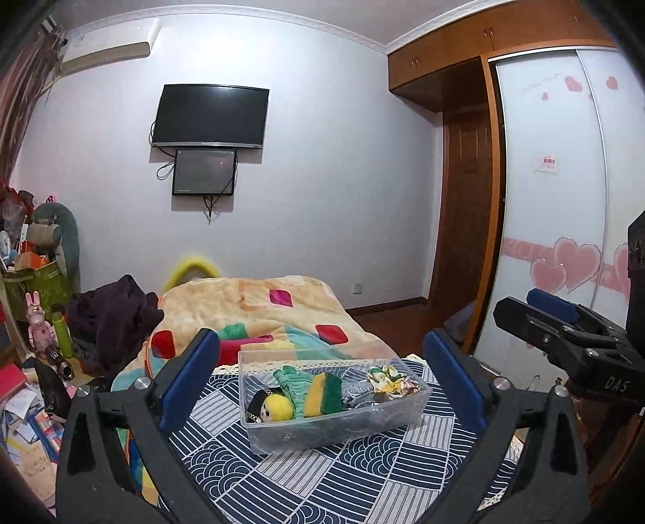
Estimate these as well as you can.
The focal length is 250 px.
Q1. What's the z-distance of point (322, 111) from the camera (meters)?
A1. 1.6

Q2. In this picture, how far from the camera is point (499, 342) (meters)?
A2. 1.1

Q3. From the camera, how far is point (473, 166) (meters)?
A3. 1.8

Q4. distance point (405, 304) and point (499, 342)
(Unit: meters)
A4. 1.3

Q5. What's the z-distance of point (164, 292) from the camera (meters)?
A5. 1.4

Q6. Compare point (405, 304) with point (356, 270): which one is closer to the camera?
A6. point (356, 270)

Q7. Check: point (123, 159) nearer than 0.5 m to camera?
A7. no

